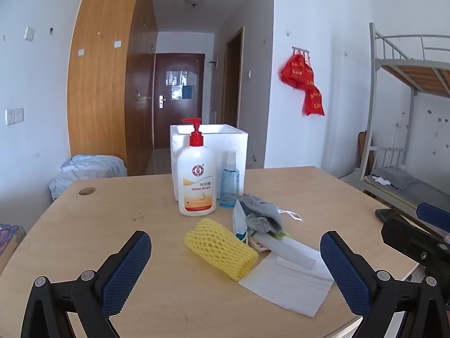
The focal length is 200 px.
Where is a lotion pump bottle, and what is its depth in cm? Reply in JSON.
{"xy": [196, 160], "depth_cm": 37.1}
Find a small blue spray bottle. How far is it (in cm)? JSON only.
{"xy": [229, 188], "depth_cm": 44.2}
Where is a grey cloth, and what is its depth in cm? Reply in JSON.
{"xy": [263, 218], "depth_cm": 33.2}
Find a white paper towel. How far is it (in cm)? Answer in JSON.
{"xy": [289, 285], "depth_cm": 24.3}
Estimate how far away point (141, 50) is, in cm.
187.2
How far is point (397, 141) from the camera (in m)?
1.828
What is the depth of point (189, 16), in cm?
257.6
